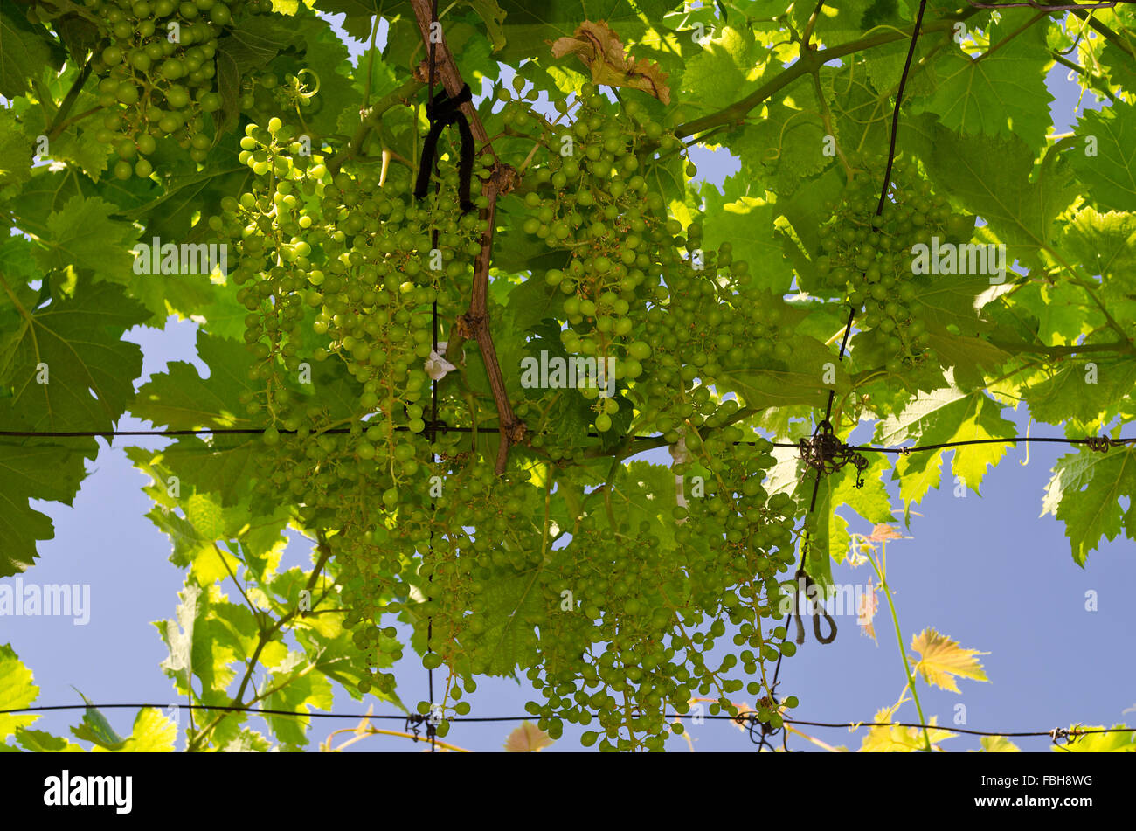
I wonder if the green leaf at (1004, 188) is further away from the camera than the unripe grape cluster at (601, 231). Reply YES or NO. YES
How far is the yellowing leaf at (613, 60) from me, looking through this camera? 58.1 centimeters
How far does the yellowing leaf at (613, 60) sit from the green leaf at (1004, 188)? 31.2 centimeters
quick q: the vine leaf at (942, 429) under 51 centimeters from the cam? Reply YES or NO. NO
